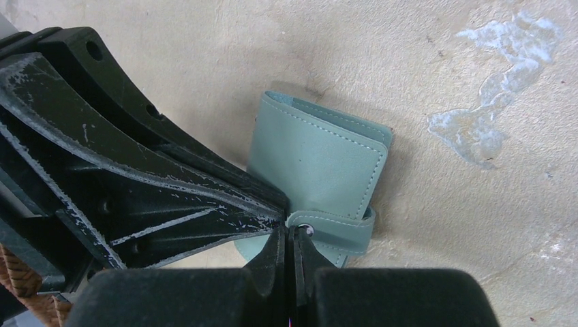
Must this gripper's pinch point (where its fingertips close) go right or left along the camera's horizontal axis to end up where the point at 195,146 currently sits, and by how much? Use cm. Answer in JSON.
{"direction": "left", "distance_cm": 4.5}

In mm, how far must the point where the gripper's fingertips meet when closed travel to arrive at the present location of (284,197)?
24

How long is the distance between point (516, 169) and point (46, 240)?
7.58 inches

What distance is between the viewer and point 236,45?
0.181 m

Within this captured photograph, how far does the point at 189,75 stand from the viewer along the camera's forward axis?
0.208 meters

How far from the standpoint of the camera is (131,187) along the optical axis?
0.128 meters

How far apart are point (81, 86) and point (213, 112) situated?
0.096m

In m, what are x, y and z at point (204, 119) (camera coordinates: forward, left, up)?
(0.210, 0.064, 0.034)

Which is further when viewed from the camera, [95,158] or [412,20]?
[412,20]

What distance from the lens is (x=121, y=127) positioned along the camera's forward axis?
121 millimetres

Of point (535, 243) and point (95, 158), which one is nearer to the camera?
point (95, 158)

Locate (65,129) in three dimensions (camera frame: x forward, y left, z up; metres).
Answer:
(0.094, 0.074, 0.012)

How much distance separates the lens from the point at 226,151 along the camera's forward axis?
20.6cm

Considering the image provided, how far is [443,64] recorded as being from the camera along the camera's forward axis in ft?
0.415

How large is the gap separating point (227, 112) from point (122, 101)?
81mm

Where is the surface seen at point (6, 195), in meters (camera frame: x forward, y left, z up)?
(0.100, 0.099, -0.010)

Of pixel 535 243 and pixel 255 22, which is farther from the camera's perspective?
pixel 255 22

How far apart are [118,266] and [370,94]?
0.472 ft

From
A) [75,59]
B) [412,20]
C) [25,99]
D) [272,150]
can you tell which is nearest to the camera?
[25,99]

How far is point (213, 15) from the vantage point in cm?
18.5

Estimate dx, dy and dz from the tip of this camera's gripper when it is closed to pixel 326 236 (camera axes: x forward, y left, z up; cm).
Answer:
(0.6, -1.9, 0.0)

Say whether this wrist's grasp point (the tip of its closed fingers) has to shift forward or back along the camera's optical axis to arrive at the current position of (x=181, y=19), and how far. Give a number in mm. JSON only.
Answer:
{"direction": "forward", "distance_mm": 54}

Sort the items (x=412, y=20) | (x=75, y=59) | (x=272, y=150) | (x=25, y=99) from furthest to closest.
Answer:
(x=272, y=150), (x=412, y=20), (x=75, y=59), (x=25, y=99)

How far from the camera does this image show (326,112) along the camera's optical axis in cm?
15.7

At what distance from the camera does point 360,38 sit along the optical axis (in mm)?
142

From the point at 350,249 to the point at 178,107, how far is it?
0.161m

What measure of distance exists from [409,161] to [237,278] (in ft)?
0.416
